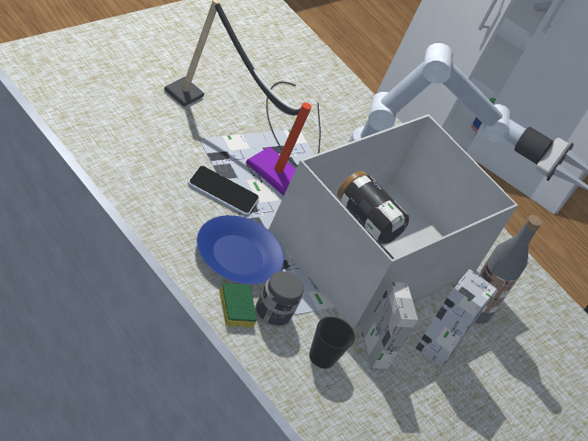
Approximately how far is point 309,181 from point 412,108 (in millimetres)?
1802

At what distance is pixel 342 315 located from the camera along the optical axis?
110.04 inches

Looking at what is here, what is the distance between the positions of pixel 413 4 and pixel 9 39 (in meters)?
1.66

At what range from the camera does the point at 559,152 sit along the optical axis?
318.0 cm

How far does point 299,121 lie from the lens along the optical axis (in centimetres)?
290.2

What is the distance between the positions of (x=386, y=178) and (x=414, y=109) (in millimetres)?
1415

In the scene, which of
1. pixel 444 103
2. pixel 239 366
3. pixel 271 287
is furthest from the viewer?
pixel 444 103

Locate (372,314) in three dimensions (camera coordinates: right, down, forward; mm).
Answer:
(162, 194, 2735)

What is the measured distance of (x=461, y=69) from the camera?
4.22 meters

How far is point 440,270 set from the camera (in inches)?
112.76

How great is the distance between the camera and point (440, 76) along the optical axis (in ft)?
9.77

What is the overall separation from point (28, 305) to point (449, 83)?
3.491 feet

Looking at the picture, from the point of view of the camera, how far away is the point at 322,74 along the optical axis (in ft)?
10.96

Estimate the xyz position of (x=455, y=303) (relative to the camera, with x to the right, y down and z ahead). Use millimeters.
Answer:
(326, 168, 2681)

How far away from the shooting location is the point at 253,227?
9.396 ft

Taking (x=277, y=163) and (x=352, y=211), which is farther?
(x=277, y=163)

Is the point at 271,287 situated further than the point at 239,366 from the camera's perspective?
Yes
